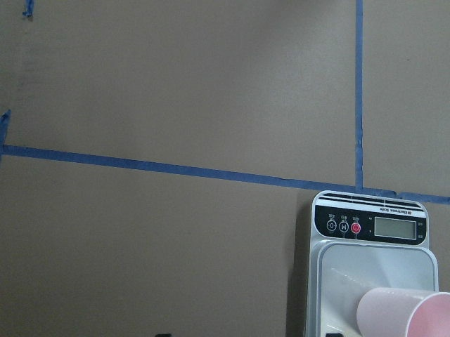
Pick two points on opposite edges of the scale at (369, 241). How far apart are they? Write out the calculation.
True size ≈ 14.6 cm
Edges: (309, 263), (437, 270)
Size in the image = sqrt((437 - 309)^2 + (270 - 263)^2) = 128 px
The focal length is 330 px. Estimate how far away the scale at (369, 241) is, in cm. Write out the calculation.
Distance from the camera = focal length * true size / size in the image = 330 * 14.6 / 128 = 37.6 cm
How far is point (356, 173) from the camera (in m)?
0.400
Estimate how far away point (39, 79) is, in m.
0.350
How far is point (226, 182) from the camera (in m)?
0.370
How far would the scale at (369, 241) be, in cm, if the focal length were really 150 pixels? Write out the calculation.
Distance from the camera = focal length * true size / size in the image = 150 * 14.6 / 128 = 17.1 cm
